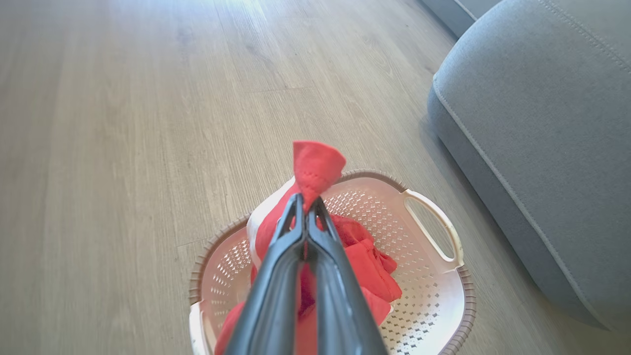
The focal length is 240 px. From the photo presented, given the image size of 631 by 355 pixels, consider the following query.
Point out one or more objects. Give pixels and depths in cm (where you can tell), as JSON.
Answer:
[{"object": "clothing", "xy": [316, 164]}, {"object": "basket", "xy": [434, 295], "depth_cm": 32.0}]

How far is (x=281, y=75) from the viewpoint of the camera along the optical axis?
612 millimetres

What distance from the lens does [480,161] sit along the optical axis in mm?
466

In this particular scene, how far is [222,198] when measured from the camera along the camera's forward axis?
1.407 feet

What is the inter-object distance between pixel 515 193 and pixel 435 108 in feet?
0.765

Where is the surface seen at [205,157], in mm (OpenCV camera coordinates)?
(-205, -23, 459)

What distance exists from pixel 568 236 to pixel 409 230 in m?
0.258

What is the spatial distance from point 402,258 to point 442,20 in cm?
95.9

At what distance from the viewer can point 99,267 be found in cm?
34.0

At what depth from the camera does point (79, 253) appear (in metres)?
0.343

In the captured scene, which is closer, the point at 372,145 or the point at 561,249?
the point at 561,249

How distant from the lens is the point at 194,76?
0.551 m

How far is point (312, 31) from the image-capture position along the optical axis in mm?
739

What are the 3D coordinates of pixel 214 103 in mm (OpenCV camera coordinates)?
(-215, -143, 525)

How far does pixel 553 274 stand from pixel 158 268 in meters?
0.642

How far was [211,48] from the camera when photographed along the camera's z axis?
1.997 ft

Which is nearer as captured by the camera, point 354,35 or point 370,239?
point 370,239

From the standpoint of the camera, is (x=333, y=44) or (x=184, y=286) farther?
(x=333, y=44)
